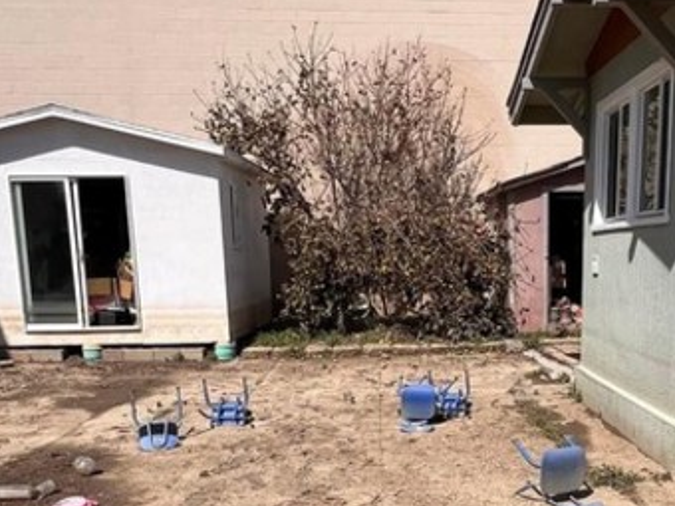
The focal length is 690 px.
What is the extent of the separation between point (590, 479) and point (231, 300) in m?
6.88

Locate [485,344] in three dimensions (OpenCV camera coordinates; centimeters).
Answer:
(233, 142, 1038)

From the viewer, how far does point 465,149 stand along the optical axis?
1341 centimetres

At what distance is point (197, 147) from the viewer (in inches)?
393

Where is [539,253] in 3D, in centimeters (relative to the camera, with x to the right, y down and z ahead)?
(341, 0, 1119)

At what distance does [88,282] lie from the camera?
10.4 meters

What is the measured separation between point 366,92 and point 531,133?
135 inches

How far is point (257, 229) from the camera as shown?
40.6 ft

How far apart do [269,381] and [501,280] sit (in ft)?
14.6

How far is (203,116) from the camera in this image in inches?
556

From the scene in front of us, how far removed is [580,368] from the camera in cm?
664

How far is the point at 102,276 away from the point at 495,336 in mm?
5966

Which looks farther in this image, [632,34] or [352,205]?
[352,205]

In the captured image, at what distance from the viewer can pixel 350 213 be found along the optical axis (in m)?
11.5

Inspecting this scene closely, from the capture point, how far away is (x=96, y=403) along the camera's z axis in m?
7.65

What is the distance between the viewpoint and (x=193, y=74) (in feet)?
46.7

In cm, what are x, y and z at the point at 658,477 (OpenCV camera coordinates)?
(221, 154, 430)

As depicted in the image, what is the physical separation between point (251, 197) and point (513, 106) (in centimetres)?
582

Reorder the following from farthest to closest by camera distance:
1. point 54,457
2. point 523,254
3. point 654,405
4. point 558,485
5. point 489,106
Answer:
point 489,106
point 523,254
point 54,457
point 654,405
point 558,485

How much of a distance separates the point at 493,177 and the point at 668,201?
8.96 meters

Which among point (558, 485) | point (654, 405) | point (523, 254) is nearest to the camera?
point (558, 485)

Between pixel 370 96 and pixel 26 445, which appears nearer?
pixel 26 445
